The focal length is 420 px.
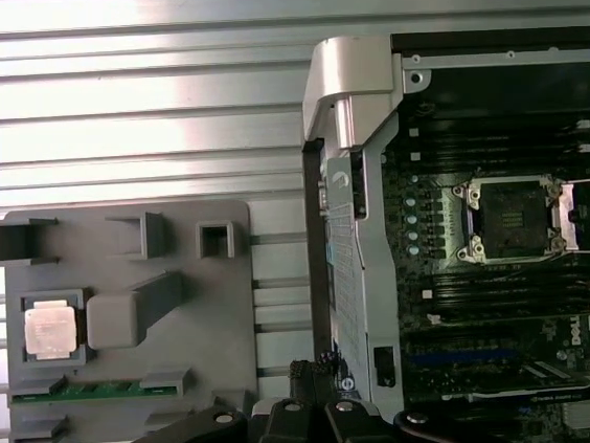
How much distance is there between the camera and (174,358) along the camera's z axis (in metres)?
0.365

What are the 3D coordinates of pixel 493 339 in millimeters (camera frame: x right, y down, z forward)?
(172, 102, 362)

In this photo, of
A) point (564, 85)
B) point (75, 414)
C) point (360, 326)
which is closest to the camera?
point (360, 326)

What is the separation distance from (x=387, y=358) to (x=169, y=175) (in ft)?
0.835

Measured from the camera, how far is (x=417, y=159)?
344mm

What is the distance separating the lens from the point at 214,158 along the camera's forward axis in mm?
375

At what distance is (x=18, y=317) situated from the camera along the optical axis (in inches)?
14.08

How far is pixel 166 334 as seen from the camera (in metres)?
0.365

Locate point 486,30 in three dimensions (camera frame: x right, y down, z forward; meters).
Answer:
(0.099, -0.098, 0.212)

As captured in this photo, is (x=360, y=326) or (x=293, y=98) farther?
(x=293, y=98)

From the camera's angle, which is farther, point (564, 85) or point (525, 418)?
point (525, 418)

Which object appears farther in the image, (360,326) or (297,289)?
(297,289)

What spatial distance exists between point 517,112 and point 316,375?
0.318 metres

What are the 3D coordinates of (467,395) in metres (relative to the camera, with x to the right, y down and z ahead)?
(0.122, 0.124, 0.297)

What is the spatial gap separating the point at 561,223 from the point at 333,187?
9.84 inches

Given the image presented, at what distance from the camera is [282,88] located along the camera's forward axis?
37.7 centimetres

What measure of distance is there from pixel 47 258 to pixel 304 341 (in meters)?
0.236

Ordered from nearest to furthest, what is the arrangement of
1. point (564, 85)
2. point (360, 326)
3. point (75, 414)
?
1. point (360, 326)
2. point (564, 85)
3. point (75, 414)

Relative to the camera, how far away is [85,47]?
371 mm

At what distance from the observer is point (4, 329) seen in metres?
0.364

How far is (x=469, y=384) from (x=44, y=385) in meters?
0.337

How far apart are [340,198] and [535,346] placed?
0.261 metres

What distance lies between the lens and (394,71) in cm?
21.3
